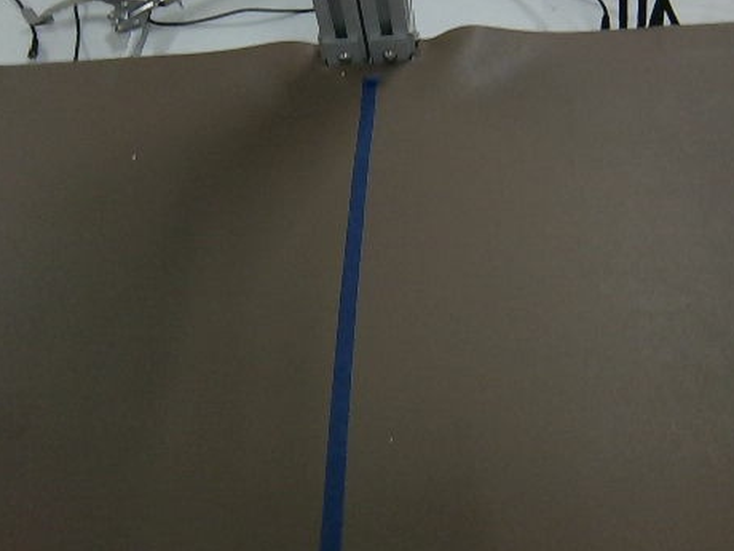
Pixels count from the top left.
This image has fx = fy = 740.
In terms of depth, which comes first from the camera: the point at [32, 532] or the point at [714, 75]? That's the point at [32, 532].
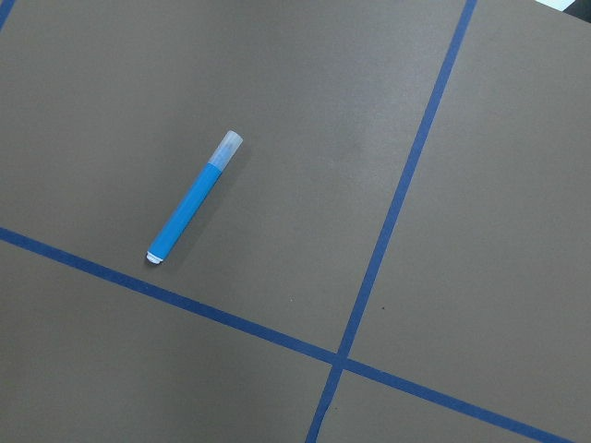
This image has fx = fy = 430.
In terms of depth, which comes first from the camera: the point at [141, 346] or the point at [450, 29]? That's the point at [141, 346].
